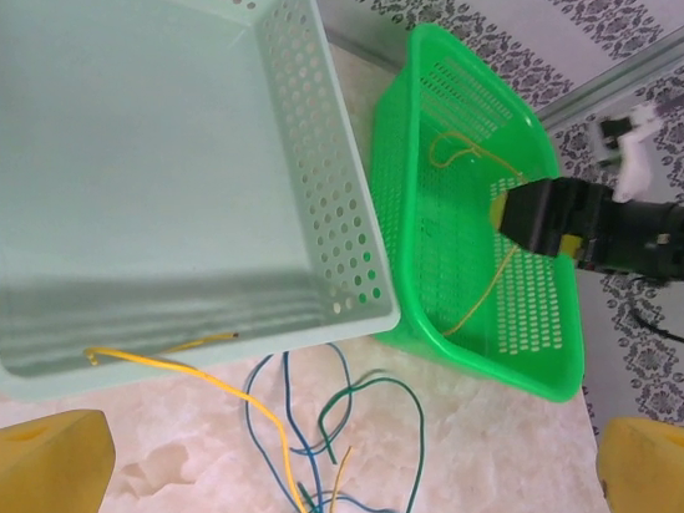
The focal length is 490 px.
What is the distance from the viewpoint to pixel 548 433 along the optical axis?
586 mm

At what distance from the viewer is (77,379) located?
0.218 meters

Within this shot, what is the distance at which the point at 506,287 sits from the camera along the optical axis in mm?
575

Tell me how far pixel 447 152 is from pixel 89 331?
0.481 meters

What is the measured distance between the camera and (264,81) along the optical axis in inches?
18.04

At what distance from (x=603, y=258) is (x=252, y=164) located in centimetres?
29.7

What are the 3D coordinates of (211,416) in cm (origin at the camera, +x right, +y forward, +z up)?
(-8.9, 33.3, -10.9)

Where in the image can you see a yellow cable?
[228, 389]

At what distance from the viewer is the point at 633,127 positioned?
379 mm

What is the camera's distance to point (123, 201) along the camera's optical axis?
13.48 inches

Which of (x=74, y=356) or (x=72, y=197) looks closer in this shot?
(x=74, y=356)

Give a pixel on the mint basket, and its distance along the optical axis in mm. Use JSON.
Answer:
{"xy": [148, 143], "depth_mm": 369}

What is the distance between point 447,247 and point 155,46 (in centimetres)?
36.0

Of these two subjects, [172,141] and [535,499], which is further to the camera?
[535,499]

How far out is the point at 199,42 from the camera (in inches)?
16.93

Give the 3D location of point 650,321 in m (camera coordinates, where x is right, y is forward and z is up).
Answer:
(0.442, 0.685, -0.093)

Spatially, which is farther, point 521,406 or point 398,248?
point 521,406

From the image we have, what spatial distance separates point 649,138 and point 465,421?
525mm

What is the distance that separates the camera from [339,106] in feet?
1.303
